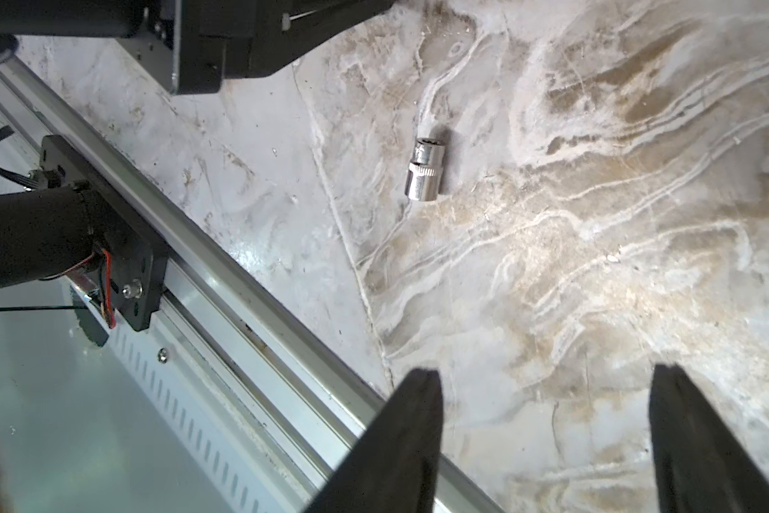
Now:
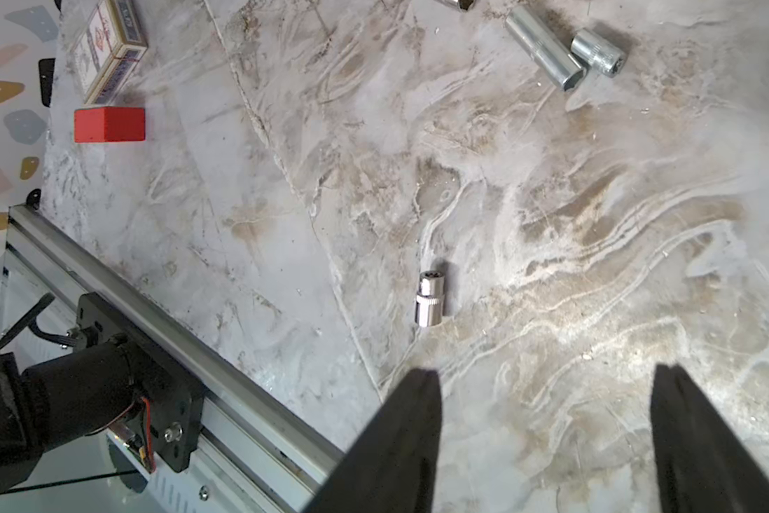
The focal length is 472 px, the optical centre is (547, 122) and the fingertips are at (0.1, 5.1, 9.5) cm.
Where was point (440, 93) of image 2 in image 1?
out of view
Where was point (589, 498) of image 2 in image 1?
[593, 420]
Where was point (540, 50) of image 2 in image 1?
out of view
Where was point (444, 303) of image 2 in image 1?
[442, 178]
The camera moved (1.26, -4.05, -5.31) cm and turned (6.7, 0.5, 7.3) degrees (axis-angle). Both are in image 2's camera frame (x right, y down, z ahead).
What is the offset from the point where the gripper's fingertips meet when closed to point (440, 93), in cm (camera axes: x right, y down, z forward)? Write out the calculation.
In image 1: out of view, so can't triangulate
Depth ≈ 28.2 cm
Right of the camera = (x - centre x) × depth / focal length = (440 - 547) × 28.2 / 472 = -6.4 cm
Down from the camera = (y - centre y) × depth / focal length = (93 - 122) × 28.2 / 472 = -1.7 cm
Offset = (right, down, depth) - fingertips = (-6.4, -1.7, 28.2) - (0.1, 5.1, 9.5) = (-6.5, -6.8, 18.7) cm
Would closing now pinch that exact spot? no
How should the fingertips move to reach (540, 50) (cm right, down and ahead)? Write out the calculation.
In image 1: out of view, so can't triangulate
Depth ≈ 23.6 cm
Right of the camera ≈ -0.4 cm
Down from the camera ≈ -3.4 cm
Offset = (right, down, depth) - fingertips = (-0.4, -3.4, 23.6) - (0.1, 5.1, 9.5) = (-0.5, -8.5, 14.1) cm
Would closing now pinch that exact spot? no
